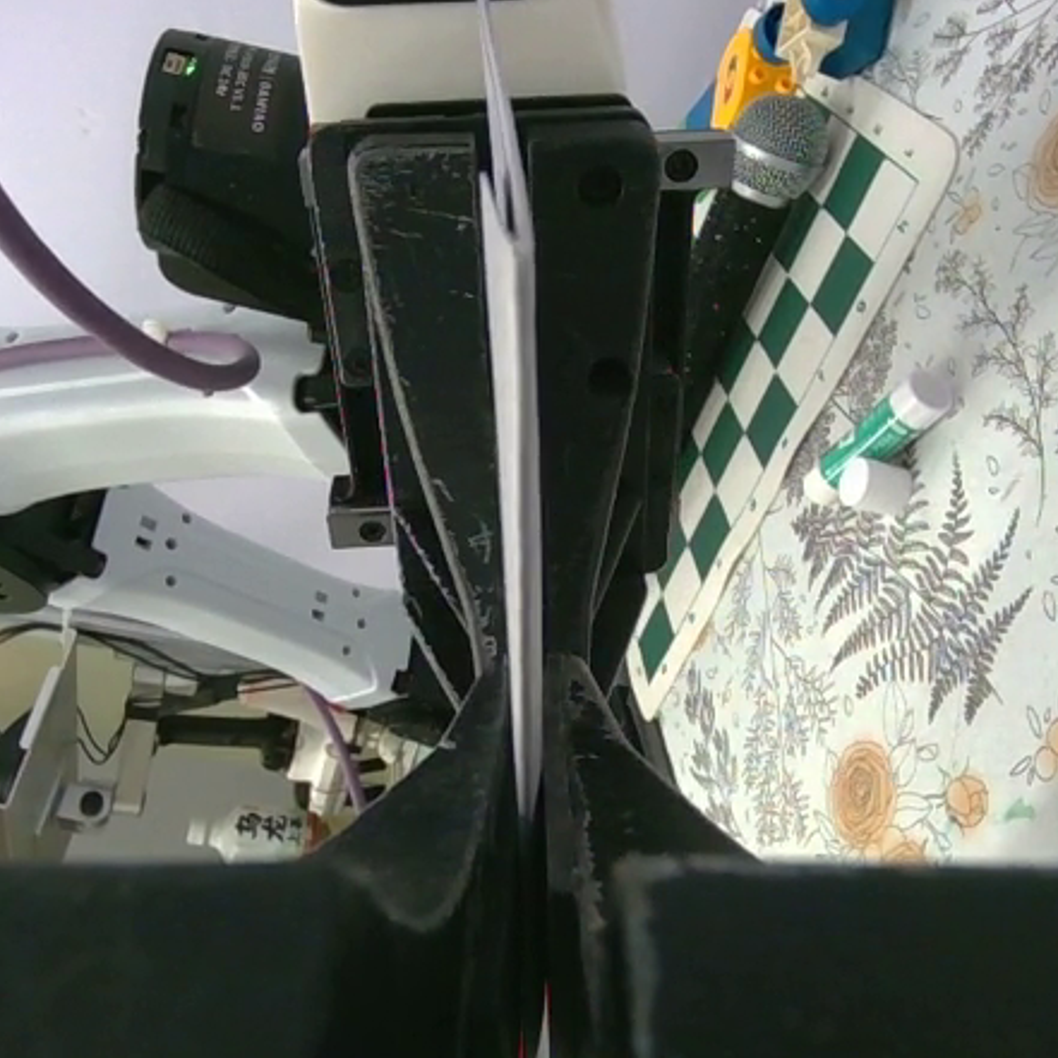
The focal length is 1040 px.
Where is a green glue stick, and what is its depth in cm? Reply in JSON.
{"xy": [917, 401], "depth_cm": 37.8}
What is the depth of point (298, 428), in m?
0.34
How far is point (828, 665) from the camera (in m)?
0.42
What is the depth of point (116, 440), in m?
0.37
